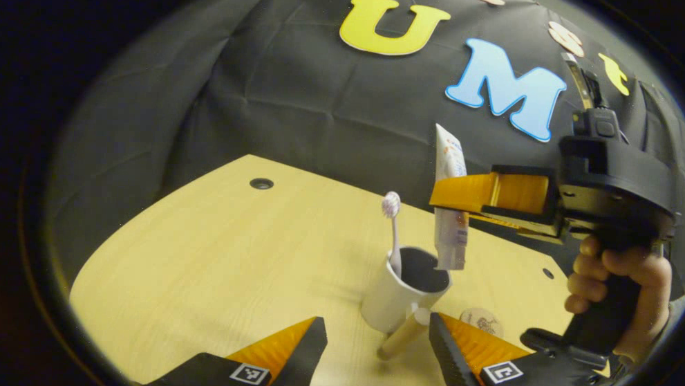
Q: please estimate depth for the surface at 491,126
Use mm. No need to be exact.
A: 502
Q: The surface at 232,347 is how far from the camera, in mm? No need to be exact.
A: 157
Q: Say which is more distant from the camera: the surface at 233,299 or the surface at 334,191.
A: surface at 334,191
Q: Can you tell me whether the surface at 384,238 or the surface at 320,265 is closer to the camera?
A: surface at 320,265
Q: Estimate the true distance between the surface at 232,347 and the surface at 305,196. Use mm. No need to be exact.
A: 389
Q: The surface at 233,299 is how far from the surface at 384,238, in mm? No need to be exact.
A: 300
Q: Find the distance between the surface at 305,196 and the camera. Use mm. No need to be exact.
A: 506
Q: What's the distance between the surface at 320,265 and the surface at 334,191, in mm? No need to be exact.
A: 283
